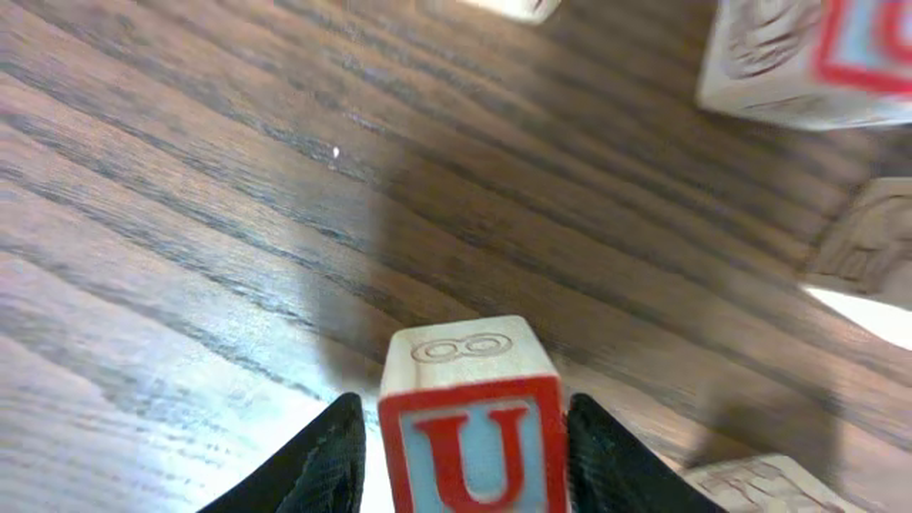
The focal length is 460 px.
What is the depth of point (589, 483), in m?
0.06
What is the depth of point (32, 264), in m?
0.10
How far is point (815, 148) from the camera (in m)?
0.10
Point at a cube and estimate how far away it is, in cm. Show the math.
Location: (473, 432)
Edges: (381, 418), (562, 413)
Apparent span = √((562 − 381)² + (418 − 413)²) = 181 px
Physical span ≈ 3.0 cm
Depth = focal length × physical span / apparent span = 460 × 3.0 / 181 = 7.6 cm
